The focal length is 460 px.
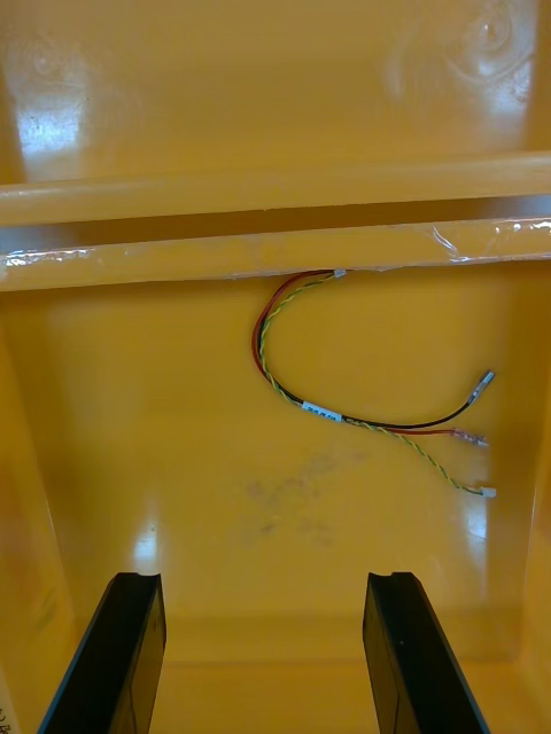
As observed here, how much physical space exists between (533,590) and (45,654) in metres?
0.305

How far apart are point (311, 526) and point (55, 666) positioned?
0.187 m

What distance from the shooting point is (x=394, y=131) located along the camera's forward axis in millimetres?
214

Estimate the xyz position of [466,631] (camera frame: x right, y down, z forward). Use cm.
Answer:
(13.5, 17.8, 30.2)

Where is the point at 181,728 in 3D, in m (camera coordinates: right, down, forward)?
(-0.052, 0.224, 0.276)

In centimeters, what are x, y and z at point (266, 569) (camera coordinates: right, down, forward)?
(0.1, 13.1, 29.1)

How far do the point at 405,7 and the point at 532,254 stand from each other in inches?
4.99

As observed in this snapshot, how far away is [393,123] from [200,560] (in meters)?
0.273

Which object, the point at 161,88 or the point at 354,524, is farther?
the point at 354,524

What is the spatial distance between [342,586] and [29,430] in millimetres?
219

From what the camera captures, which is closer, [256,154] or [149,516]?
[256,154]

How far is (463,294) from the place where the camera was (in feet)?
0.780

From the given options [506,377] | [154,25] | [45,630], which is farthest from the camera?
[45,630]

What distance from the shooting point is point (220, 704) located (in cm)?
28.8

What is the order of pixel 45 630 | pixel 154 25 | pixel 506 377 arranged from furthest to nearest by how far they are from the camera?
pixel 45 630 > pixel 506 377 > pixel 154 25

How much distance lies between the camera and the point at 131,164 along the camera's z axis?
0.222 meters

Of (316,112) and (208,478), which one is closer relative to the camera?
(316,112)

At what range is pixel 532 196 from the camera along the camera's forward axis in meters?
0.165

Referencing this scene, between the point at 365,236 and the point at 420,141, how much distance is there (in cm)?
8.4

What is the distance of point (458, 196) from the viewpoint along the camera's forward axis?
16.4 centimetres

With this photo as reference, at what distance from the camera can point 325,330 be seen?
9.65 inches

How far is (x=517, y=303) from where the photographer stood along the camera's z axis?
238mm

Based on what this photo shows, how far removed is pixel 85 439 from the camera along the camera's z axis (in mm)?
268
